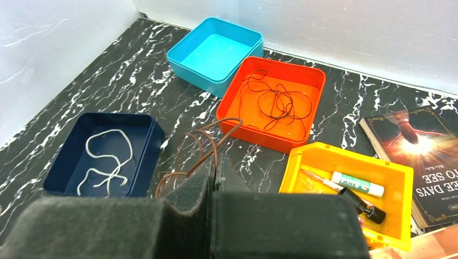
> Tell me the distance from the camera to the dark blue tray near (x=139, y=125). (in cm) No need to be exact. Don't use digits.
fifty-four centimetres
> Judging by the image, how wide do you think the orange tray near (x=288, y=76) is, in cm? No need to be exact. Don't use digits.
nineteen centimetres
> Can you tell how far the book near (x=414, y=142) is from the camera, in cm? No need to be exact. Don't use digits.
forty-three centimetres
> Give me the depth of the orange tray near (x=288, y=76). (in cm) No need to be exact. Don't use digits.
fifty-four centimetres
